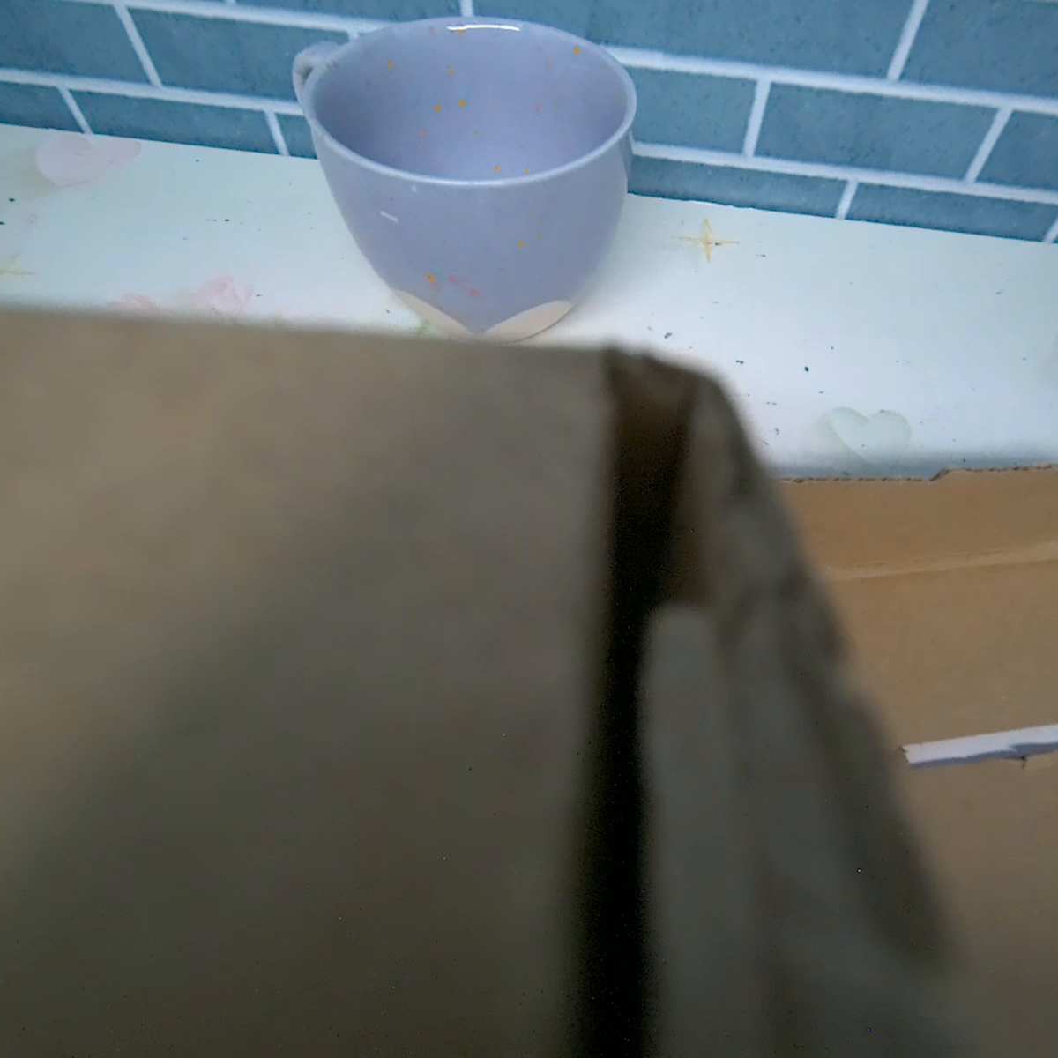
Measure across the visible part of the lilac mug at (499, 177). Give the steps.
Real span ≈ 10.5 cm
Edge pixels: (320, 164), (627, 187)
Span in pixels = √((627 − 320)² + (187 − 164)²) = 308 px
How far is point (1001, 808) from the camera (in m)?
0.172
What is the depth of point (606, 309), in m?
0.280
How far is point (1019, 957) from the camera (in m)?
0.154
